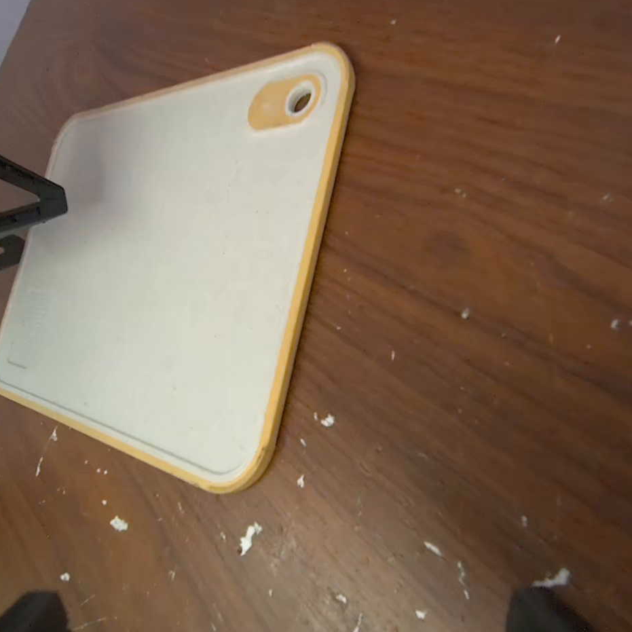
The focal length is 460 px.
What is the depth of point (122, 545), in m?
0.225
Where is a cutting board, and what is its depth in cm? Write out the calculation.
Location: (146, 343)
Edges: (121, 449), (206, 77)
Size in pixels = √((206 - 121)² + (449 - 77)²) = 382 px
Physical size ≈ 20.3 cm
Distance = focal length × physical size / size in pixels = 460 × 20.3 / 382 = 24.4 cm
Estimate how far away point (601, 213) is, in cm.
14.0
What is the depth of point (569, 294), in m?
0.140
